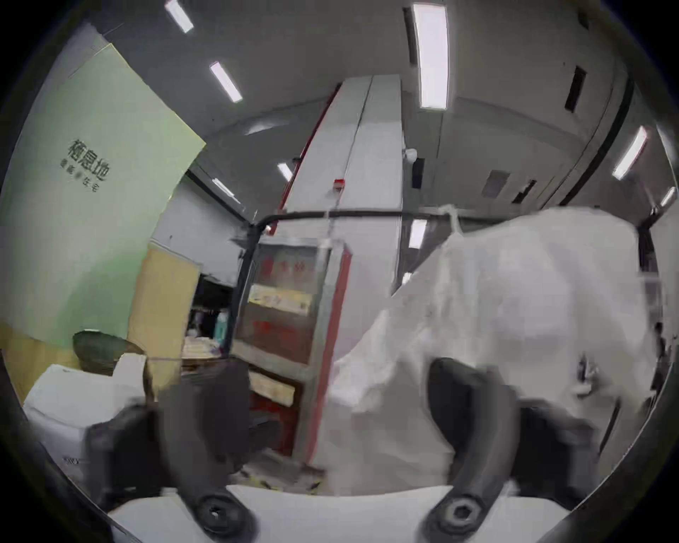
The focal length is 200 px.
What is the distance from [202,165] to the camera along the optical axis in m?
4.13

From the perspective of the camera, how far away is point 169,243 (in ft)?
11.70

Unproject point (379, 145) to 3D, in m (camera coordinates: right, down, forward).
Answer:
(0.389, -1.219, 1.669)

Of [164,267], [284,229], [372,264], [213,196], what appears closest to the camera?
[164,267]

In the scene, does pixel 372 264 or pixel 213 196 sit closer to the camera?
pixel 372 264

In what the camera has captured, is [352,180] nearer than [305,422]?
No

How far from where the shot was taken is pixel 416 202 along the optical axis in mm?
4689

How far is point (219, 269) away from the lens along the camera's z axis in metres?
5.24

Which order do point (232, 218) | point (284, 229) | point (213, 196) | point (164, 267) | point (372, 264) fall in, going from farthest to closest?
point (232, 218) > point (213, 196) > point (284, 229) > point (372, 264) > point (164, 267)

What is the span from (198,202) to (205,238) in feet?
3.26

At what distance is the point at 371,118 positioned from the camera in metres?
1.85

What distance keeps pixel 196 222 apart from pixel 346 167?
15.060 ft

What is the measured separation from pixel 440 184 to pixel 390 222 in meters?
3.57

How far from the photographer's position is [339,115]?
1990 mm

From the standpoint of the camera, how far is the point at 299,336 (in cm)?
106.4

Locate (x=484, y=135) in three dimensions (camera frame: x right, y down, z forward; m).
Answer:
(2.490, -2.357, 2.328)

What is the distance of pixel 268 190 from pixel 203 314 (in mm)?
3791

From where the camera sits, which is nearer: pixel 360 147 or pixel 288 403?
pixel 288 403

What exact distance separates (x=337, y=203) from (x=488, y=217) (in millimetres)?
1359

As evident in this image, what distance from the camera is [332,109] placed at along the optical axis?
81.70 inches

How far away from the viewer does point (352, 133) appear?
1.81 meters

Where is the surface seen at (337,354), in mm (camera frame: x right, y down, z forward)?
(-11, 509, 1186)

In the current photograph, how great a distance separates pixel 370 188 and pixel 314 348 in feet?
4.11
